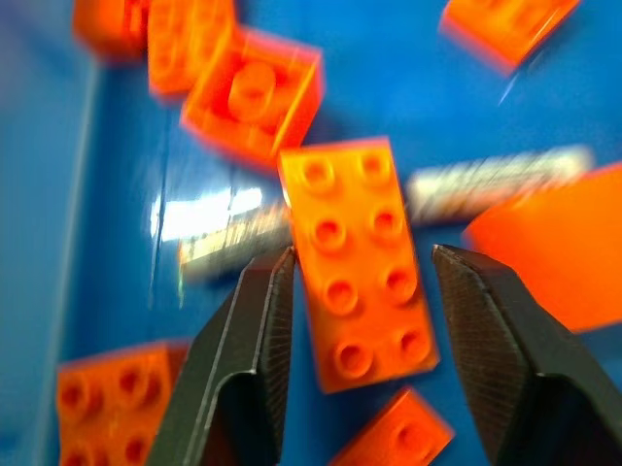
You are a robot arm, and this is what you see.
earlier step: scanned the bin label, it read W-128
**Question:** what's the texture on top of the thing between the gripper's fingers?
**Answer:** two rows of round raised studs

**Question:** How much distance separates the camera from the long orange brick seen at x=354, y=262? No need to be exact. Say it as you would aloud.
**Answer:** ten centimetres

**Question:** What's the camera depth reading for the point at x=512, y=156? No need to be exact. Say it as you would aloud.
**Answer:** thirteen centimetres

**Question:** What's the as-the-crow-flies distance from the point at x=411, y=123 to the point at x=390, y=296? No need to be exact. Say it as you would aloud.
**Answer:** seven centimetres

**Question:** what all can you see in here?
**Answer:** several orange toy bricks, a rounded orange piece, something long and whitish-grey, a blue surface and two dark gripper fingers.

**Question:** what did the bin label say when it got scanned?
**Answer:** W-128

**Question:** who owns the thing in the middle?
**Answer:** can't tell who owns it just from the photo.

